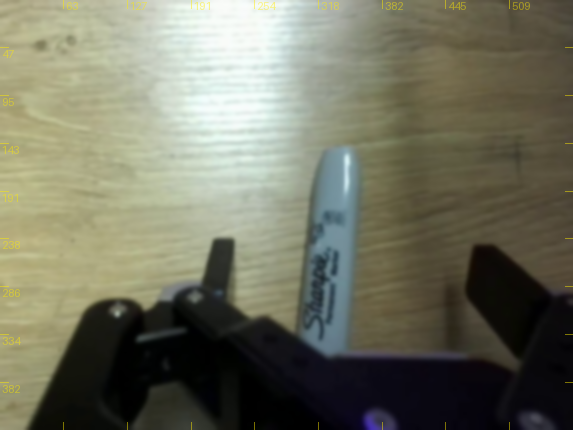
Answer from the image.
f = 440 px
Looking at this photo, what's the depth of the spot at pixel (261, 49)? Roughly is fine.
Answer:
Around 18 centimetres.
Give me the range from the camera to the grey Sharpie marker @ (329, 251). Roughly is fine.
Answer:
16 centimetres or so.
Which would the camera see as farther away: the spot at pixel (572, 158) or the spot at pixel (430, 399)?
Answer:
The spot at pixel (572, 158).
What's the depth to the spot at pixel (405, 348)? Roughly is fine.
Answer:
It's about 18 centimetres away.
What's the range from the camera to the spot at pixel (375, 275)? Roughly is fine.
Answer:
Roughly 18 centimetres from the viewpoint.
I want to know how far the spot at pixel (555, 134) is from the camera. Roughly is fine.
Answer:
Roughly 19 centimetres from the viewpoint.
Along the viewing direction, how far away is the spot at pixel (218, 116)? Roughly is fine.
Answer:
17 centimetres from the camera.
